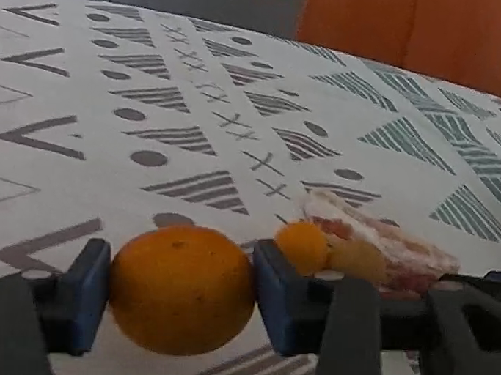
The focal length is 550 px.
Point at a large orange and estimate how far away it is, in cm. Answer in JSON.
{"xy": [180, 282], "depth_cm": 12.3}
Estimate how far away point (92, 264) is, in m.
0.123
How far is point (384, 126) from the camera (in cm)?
39.0
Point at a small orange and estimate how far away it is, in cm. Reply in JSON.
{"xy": [302, 242], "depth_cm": 21.7}
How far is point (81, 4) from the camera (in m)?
0.432
